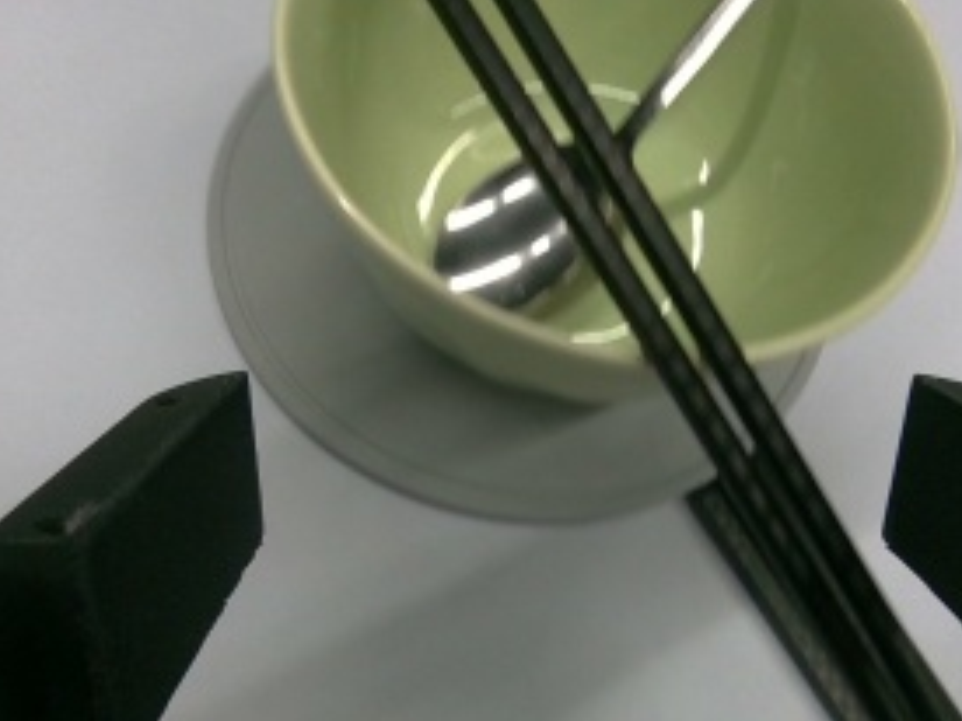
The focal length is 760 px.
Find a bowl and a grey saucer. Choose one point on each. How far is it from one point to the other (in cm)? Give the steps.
Bowl: at (799, 152), depth ≈ 17.1 cm
Grey saucer: at (498, 453), depth ≈ 16.8 cm
Gap across the image ≈ 9.6 cm
Depth gap = 17.1 - 16.8 = 0.3 cm
Total distance = sqrt(gap across the image^2 + depth gap^2) = sqrt(9.6^2 + 0.3^2) = 9.6 cm
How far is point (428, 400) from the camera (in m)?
0.170
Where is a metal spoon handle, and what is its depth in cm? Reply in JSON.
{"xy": [659, 89], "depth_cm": 16.2}
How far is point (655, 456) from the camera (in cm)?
17.2
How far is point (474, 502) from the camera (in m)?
0.164
